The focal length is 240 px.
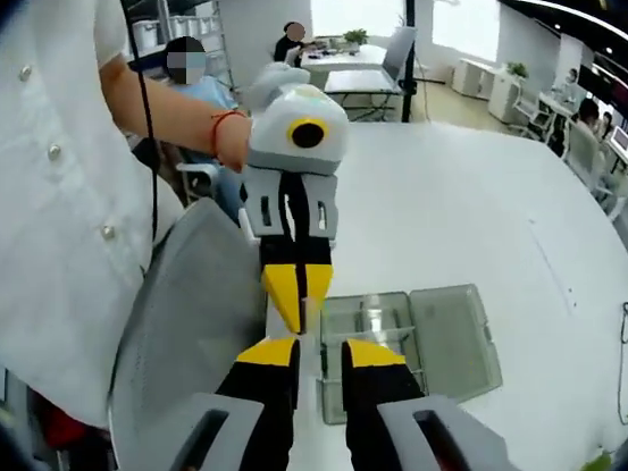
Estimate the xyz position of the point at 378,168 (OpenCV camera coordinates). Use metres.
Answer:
(0.154, -0.161, 0.546)

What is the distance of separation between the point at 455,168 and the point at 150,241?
657mm

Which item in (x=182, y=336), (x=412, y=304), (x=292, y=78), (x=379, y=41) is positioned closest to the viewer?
(x=292, y=78)

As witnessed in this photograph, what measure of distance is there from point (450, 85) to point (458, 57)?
68.8cm

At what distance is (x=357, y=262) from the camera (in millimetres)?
383

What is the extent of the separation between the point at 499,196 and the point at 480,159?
0.174m

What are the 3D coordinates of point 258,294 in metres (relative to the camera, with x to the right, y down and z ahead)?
(-0.088, 0.093, 0.364)

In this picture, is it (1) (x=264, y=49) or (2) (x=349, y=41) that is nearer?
(2) (x=349, y=41)

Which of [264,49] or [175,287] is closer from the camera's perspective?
[175,287]

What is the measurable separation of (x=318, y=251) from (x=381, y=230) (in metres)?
0.273

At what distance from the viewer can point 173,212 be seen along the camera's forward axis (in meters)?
0.262

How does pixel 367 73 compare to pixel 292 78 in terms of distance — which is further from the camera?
pixel 367 73

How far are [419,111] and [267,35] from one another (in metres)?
2.725

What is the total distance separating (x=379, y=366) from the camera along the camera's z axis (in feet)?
0.260

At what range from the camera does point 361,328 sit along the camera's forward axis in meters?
0.309

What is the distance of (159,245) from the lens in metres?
0.242

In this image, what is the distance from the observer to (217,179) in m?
0.982

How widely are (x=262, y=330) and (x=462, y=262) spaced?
35.1 cm

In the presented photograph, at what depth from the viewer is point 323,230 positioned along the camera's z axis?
18.3 cm

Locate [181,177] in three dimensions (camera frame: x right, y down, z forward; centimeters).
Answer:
(-71.5, -30.8, 112.5)

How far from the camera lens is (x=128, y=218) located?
0.170m

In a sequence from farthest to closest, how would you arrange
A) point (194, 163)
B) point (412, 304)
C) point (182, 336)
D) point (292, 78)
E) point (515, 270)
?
point (194, 163) → point (515, 270) → point (412, 304) → point (182, 336) → point (292, 78)

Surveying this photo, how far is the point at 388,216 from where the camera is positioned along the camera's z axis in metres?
0.443
